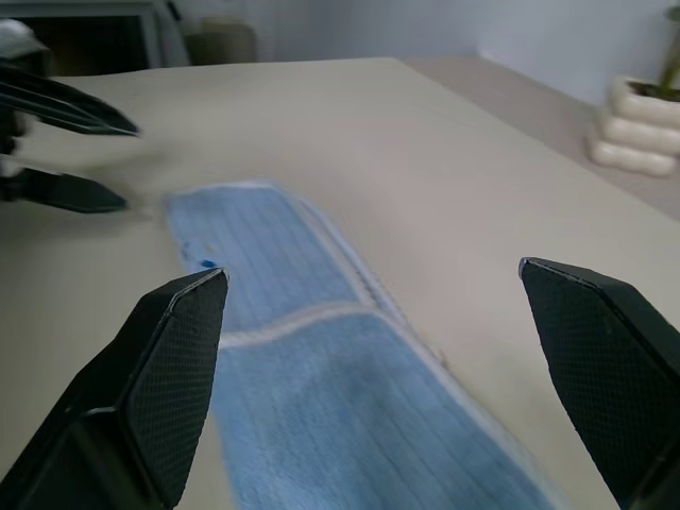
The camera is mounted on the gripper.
Is pixel (383, 493) nearer to the camera than the towel at pixel (320, 360), or the other way round?
(A) the towel at pixel (320, 360) (B) pixel (383, 493)
B
Is pixel (645, 447) nearer to the camera than pixel (22, 105), or the other way round?
(A) pixel (22, 105) (B) pixel (645, 447)
B
Is pixel (310, 253) nearer to the camera than pixel (559, 375), or the other way round?
(A) pixel (310, 253) (B) pixel (559, 375)
B
I'd like the distance from the camera to pixel (437, 375).
(A) 219 millimeters (B) 99 millimeters (C) 325 millimeters (D) 148 millimeters
A
camera to pixel (428, 337) distance pls
(A) 149 millimeters (B) 247 millimeters
B
